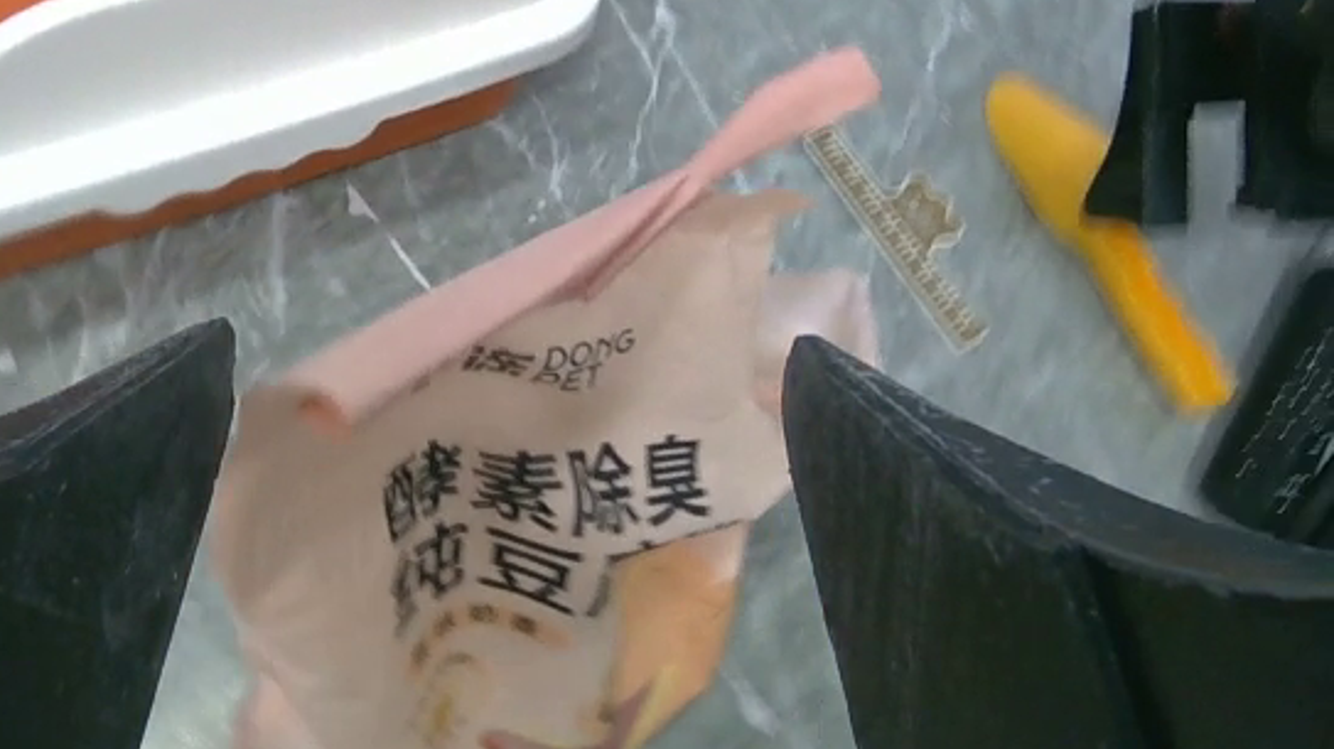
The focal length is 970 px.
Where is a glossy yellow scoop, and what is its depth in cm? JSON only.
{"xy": [1047, 141], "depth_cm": 56.6}
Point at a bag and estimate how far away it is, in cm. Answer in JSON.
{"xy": [485, 509], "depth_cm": 24.6}
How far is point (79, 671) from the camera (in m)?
0.101
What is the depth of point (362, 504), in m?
0.222
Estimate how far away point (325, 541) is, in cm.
21.5
